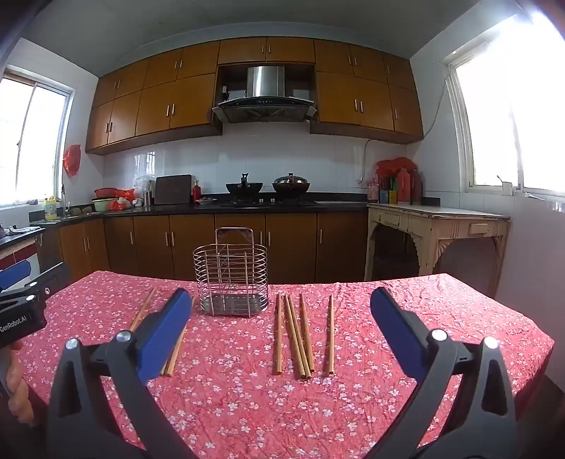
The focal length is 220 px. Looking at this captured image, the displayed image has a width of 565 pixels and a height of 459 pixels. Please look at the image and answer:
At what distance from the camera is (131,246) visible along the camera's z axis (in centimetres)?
154.8

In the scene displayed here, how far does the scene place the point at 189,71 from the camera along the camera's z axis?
1498 millimetres

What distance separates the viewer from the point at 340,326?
1.232 feet

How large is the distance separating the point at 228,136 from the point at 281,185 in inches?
32.23

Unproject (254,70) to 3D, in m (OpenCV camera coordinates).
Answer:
(-0.246, -1.458, 1.581)

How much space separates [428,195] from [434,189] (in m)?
0.118

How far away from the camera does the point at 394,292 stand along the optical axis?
500 millimetres

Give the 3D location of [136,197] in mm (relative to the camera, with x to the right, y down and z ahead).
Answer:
(-1559, -358, 1943)

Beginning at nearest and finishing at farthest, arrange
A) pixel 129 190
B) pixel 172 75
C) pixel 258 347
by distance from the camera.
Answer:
pixel 258 347
pixel 172 75
pixel 129 190

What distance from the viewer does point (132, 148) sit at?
190.9 cm

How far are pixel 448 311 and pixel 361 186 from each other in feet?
6.288

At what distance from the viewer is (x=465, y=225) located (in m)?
0.788

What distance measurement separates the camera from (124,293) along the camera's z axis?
1.460 ft

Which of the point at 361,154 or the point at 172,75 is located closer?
the point at 172,75

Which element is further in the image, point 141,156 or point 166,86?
point 141,156

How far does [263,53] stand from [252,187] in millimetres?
1311

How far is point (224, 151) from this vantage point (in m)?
2.014
